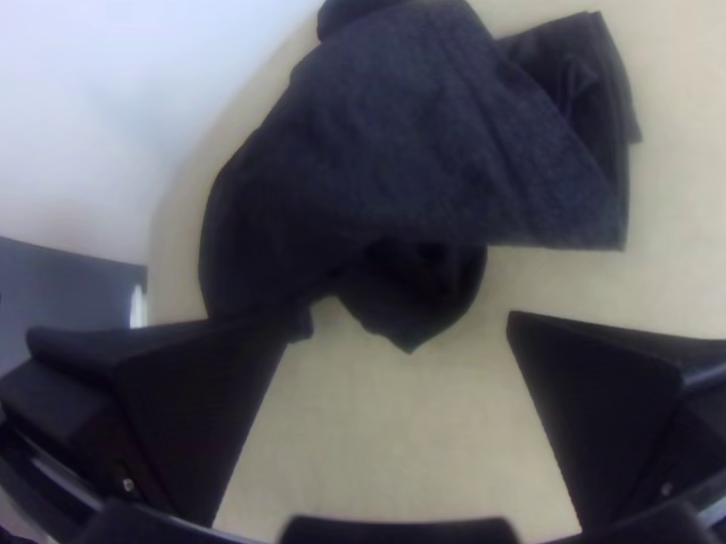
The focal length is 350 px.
How far apart are point column 254, row 114 and point column 703, row 253 in real space, point to point? Use millimetres.
Answer: 412
Now find how far point column 219, row 420 is from point column 400, row 298. Use millimetres.
Answer: 105
Looking at this photo, what's the depth of point column 219, row 420? Use millimetres.
Answer: 74
So how far away from us is point column 400, row 298 in this picture? Use millimetres.
Answer: 162
Point column 254, row 114 — depth? Use millimetres.
Answer: 360
What's the camera's distance to point column 520, row 354? Use millimetres.
Answer: 98
